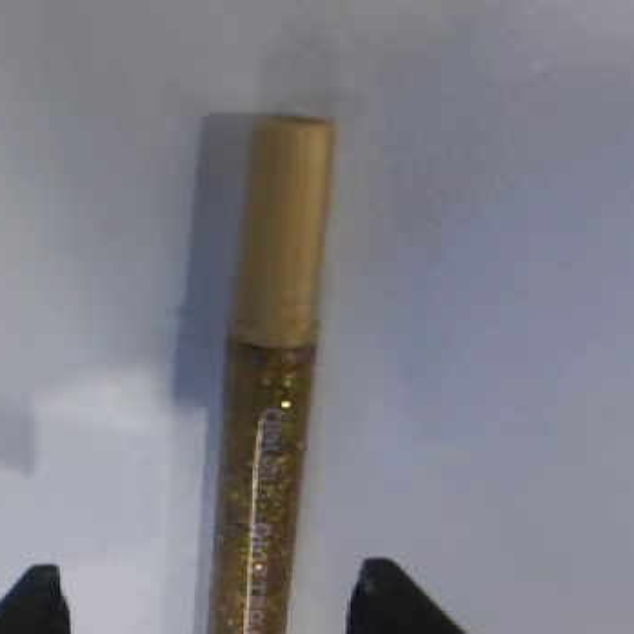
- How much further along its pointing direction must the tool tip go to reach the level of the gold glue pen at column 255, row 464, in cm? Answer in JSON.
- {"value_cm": 2.6}
